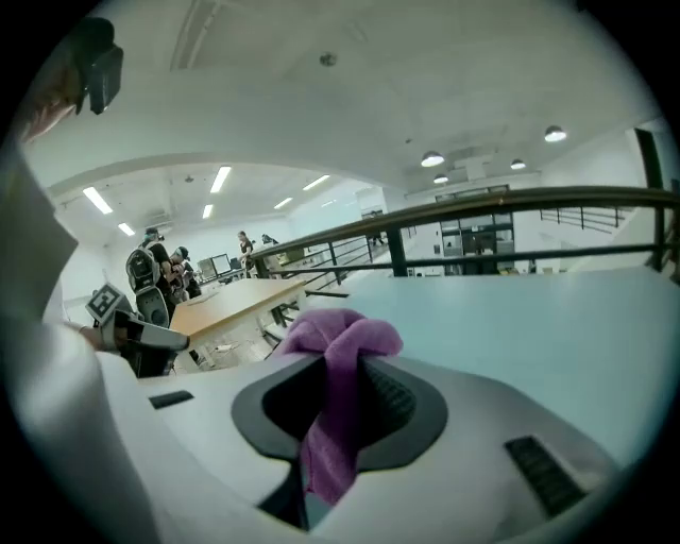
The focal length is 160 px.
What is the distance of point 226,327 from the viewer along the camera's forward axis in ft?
2.06

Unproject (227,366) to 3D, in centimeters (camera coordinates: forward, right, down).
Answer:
(136.6, -121.9, 106.5)

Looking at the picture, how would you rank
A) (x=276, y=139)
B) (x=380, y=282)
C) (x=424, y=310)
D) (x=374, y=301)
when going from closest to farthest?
(x=424, y=310) → (x=374, y=301) → (x=380, y=282) → (x=276, y=139)

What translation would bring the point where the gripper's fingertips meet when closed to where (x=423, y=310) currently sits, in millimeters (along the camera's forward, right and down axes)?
(266, 216, 56)

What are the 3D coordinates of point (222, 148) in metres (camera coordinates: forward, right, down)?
(1.243, -1.261, -1.281)

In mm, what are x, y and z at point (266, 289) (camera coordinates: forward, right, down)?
(996, -490, 143)

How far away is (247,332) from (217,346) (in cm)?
46.6

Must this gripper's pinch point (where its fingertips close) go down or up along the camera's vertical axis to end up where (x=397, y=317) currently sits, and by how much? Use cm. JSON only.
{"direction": "down", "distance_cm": 7.0}

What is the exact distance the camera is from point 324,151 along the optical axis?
2.35 m

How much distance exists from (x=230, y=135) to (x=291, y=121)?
0.97 metres

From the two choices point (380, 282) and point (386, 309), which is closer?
point (386, 309)

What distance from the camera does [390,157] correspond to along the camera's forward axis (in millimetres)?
3816

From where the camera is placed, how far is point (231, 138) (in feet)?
4.20

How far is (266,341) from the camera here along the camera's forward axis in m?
1.75

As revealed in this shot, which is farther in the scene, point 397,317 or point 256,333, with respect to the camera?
point 256,333

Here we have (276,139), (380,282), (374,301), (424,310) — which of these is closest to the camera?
(424,310)

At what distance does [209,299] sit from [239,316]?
0.72 m

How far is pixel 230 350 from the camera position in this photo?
1.64 m

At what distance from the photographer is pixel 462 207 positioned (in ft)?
1.52

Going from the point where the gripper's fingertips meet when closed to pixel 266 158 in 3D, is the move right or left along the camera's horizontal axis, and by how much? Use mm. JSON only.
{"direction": "left", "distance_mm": 942}

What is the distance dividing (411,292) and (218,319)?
2.714 ft

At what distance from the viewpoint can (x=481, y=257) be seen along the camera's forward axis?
506mm

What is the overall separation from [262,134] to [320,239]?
182.5cm

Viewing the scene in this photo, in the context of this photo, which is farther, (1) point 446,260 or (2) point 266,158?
(2) point 266,158

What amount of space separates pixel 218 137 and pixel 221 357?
8.187 feet

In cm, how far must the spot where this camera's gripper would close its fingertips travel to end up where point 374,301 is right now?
40.7

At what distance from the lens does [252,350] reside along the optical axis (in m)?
1.62
